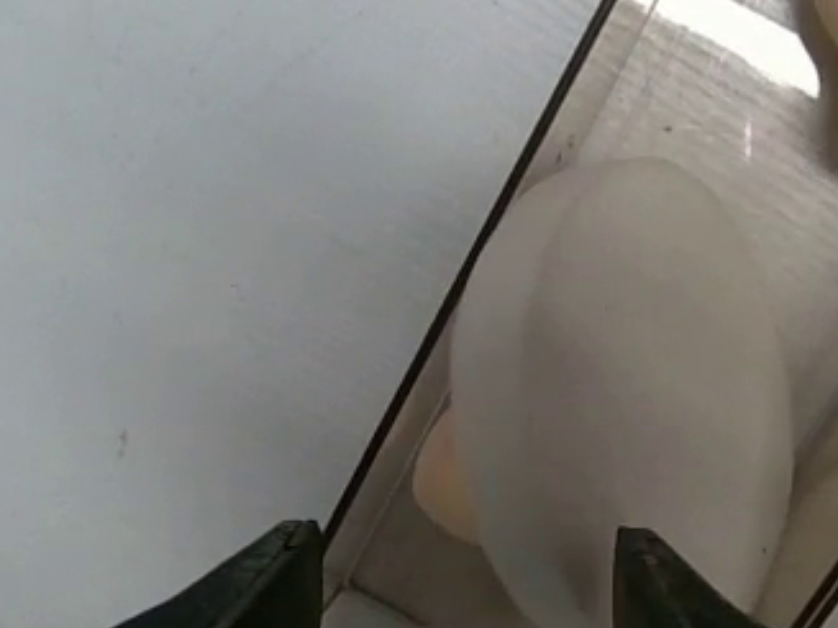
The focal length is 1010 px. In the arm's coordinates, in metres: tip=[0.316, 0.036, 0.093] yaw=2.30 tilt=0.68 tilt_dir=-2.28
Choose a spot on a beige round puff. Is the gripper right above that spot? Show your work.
Beige round puff: pixel (634, 401)
Spot straight below the gripper: (467, 537)
Error right in the picture ≈ 0.025 m
Error up in the picture ≈ 0.021 m
Picture right, in the arm's axes = (cos(yaw), sin(yaw)) = (cos(2.30), sin(2.30)) = (-0.666, 0.746)
Picture up, in the arm's axes = (-sin(yaw), cos(yaw)) = (-0.746, -0.666)
Move = error right * picture right + error up * picture up = 0.025 * (-0.666, 0.746) + 0.021 * (-0.746, -0.666) = (-0.032, 0.005) m
New position = tip + move = (0.316, 0.036) + (-0.032, 0.005) = (0.284, 0.041) m
Distance to move = sqrt((-0.032)^2 + 0.005^2) = 0.032 m
Lined up (within 0.02 m)? 0.032 >= 0.02, so no
